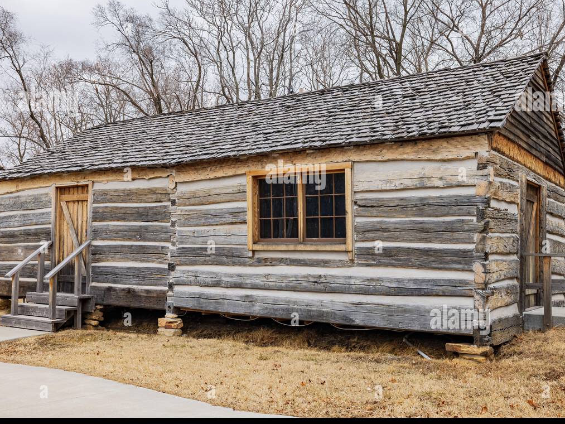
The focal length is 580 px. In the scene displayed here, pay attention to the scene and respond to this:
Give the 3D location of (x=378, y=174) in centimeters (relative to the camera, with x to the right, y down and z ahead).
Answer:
(142, -54, 844)

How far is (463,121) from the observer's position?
779 cm

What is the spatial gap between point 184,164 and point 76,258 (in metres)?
3.16

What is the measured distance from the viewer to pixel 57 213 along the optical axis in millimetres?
12073

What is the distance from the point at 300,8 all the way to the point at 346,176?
66.8 feet

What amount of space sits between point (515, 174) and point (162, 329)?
6546 mm

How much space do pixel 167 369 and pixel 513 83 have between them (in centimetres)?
656

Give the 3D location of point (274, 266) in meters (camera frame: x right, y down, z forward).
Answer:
(-0.13, 0.89, 9.38)

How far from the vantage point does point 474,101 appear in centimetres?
852

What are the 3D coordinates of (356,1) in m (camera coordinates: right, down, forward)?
(3.32, -9.46, 25.77)

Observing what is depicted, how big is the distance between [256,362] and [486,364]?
297 centimetres

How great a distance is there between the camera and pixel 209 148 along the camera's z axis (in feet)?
34.1

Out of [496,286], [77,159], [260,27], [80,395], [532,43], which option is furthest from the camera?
[260,27]

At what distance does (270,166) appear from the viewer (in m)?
9.42

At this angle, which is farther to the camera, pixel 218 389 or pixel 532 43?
pixel 532 43

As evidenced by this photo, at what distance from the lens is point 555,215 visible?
11.1 metres

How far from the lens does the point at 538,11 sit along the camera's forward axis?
894 inches

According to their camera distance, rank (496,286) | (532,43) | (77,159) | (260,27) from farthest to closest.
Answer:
(260,27)
(532,43)
(77,159)
(496,286)

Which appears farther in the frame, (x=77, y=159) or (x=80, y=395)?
(x=77, y=159)

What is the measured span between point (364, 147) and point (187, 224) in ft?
12.2

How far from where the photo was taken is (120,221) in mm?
11228

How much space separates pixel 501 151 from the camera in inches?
318

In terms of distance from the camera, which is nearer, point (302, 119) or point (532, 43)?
point (302, 119)
